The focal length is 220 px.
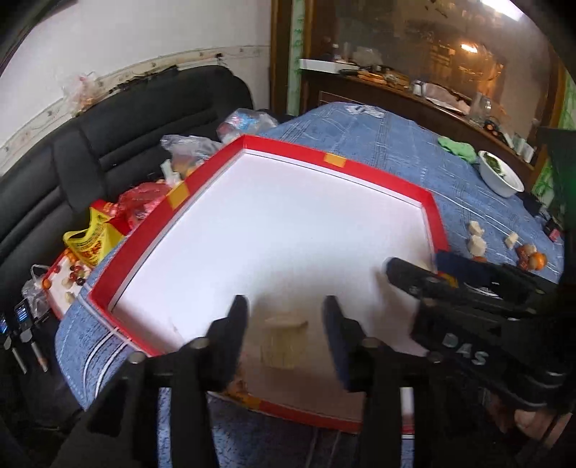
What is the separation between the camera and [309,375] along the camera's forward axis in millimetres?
120

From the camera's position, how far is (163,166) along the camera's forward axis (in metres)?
0.69

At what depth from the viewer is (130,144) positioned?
677mm

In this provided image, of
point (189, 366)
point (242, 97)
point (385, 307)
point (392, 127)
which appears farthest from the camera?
point (242, 97)

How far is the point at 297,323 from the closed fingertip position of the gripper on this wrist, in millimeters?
22

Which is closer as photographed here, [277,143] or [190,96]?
[277,143]

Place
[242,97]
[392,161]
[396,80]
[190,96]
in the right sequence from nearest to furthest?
[392,161], [396,80], [190,96], [242,97]

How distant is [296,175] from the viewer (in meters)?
0.25

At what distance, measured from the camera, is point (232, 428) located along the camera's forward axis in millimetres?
94

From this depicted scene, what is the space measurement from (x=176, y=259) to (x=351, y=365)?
14.9 centimetres

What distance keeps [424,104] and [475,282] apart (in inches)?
33.10

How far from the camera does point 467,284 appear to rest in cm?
12.0

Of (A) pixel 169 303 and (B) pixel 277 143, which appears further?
(B) pixel 277 143

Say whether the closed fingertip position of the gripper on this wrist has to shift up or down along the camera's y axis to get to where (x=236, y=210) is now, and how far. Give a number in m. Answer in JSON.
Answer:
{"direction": "up", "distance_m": 0.065}

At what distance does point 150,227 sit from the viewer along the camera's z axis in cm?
15.8

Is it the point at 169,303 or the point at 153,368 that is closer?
the point at 153,368

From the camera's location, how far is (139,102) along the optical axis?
64.5cm

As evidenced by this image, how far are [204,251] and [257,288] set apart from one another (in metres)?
0.05

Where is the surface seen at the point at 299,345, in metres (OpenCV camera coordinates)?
(0.009, 0.066, 0.132)

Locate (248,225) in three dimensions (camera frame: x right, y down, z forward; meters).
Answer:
(-0.032, -0.015, 0.193)

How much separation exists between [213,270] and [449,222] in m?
0.28

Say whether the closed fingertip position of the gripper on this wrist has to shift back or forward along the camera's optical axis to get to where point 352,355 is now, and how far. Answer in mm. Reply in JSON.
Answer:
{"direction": "back", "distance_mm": 57}

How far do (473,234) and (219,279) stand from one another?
0.32 m

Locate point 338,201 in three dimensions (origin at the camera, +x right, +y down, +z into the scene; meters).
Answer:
(0.056, -0.044, 0.229)

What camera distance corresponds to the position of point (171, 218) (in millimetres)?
181

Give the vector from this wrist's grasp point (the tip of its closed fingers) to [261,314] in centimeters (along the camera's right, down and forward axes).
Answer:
(-1.6, 1.3, 1.4)

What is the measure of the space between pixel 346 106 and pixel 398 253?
52.2cm
